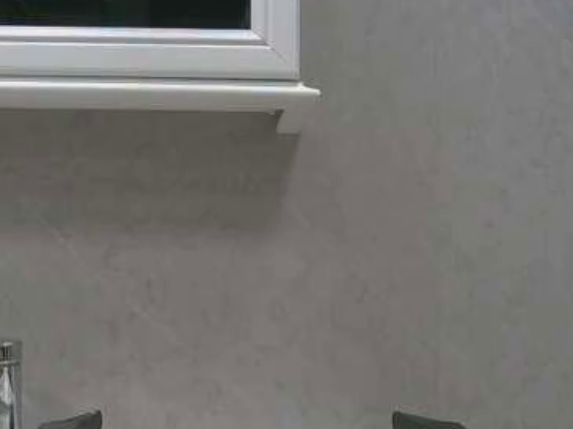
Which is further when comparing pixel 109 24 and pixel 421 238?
pixel 421 238

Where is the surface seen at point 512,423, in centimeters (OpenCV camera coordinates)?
(26.4, 24.6, 72.6)

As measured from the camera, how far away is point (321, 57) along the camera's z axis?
0.755 meters

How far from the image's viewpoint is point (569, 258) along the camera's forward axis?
75.8 centimetres

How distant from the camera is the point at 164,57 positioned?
2.018 ft

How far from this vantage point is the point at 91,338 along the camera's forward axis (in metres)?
0.675

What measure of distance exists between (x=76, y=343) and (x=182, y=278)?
144mm

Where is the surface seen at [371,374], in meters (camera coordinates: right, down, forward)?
(0.098, 0.188, 0.715)

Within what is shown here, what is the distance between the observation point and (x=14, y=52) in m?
0.598

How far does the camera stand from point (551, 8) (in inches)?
31.46

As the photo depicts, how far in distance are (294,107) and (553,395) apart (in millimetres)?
453

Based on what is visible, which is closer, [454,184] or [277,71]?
[277,71]

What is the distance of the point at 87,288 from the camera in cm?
68.2

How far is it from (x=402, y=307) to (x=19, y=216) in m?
0.459

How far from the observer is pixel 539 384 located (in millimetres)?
735

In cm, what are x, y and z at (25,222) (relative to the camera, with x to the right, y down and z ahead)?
(-30.1, 0.8, 68.4)

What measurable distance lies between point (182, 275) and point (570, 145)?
0.485 metres

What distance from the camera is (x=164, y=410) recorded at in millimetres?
675

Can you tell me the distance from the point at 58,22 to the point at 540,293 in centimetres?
61.7

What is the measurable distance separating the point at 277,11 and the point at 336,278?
29.7 centimetres

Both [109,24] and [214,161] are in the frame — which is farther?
[214,161]
